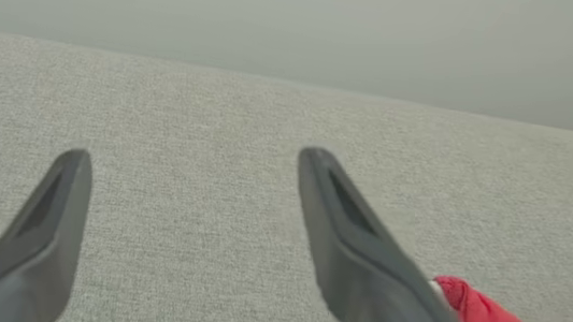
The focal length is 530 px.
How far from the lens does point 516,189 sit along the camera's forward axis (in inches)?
16.88

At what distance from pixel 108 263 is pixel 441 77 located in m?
0.640

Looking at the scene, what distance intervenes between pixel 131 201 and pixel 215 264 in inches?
2.36

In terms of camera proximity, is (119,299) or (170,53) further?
(170,53)

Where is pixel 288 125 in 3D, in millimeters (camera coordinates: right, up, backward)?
(1, 28, -409)

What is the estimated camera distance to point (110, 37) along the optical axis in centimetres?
67.3

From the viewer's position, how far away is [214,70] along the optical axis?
1.531 ft

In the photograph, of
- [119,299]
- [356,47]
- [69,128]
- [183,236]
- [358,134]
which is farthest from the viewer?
[356,47]

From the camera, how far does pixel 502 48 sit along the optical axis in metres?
0.775

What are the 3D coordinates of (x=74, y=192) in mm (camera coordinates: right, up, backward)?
(-38, -6, -89)

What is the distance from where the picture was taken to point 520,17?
748 millimetres

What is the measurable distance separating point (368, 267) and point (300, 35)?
658mm

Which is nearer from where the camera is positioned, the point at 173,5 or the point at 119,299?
the point at 119,299

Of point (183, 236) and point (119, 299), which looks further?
point (183, 236)

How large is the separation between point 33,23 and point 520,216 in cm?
59.2

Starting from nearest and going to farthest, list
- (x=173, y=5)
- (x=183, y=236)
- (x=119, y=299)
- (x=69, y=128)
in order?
(x=119, y=299) → (x=183, y=236) → (x=69, y=128) → (x=173, y=5)

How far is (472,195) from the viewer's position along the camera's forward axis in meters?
0.402

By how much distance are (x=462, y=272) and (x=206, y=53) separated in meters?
0.480

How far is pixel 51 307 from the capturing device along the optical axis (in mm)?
78

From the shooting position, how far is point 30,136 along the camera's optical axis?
0.984 ft

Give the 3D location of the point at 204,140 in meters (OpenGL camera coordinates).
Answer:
(-0.055, 0.015, -0.354)

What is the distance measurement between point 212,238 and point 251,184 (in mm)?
57

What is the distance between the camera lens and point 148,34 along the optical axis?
0.680 meters
